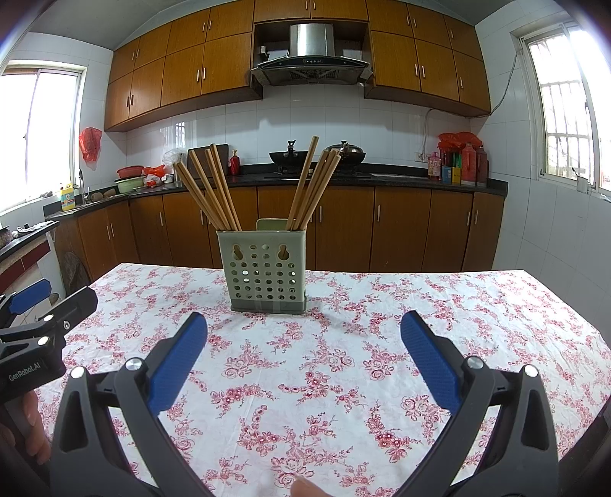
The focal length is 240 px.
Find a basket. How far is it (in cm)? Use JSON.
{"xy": [264, 263], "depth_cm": 34.4}
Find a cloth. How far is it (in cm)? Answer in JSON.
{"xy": [323, 395], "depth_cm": 22.5}
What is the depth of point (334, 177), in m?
1.442
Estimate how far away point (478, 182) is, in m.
1.523
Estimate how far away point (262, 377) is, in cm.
25.0
